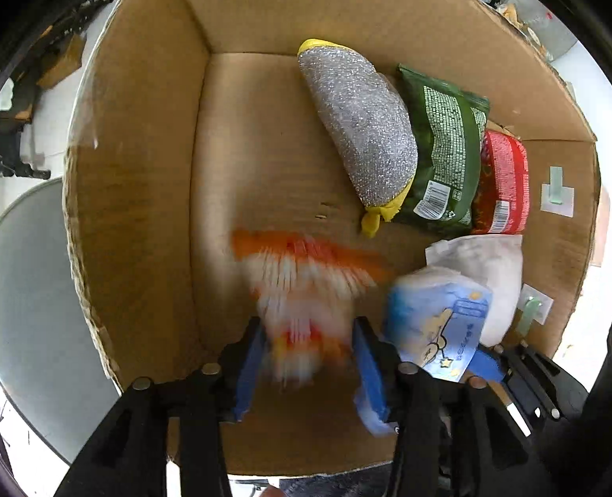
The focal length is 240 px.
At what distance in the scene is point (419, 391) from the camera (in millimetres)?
60

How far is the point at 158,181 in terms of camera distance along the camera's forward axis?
0.10 meters

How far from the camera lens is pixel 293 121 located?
0.14m

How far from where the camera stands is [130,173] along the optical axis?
0.08 meters

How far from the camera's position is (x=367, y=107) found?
10.9cm

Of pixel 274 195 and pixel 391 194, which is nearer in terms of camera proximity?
pixel 391 194

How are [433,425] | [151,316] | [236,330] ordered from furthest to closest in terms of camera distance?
[236,330]
[151,316]
[433,425]

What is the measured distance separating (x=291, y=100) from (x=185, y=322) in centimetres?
16.0

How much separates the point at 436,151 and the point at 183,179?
6.12 inches

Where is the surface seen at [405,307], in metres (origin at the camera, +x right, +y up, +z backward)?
(0.051, -0.030, -0.115)

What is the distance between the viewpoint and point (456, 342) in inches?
3.95

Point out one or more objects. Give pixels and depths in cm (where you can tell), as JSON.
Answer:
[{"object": "red snack bag", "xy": [503, 179], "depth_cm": 13.5}, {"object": "orange snack bag", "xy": [306, 301]}, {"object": "open cardboard box", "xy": [139, 210], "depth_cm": 8.9}, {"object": "grey chair seat", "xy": [33, 298]}, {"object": "silver scrubbing sponge", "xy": [360, 125], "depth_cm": 11.3}, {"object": "green snack bag", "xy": [443, 147], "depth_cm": 12.1}]

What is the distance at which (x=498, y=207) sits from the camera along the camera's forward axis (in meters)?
0.14

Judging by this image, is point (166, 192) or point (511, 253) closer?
point (166, 192)

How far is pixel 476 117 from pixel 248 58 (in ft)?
0.52

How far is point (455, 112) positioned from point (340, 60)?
0.08 metres

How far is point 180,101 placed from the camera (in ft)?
0.34

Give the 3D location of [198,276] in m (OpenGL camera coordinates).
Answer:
(-0.075, -0.019, -0.156)
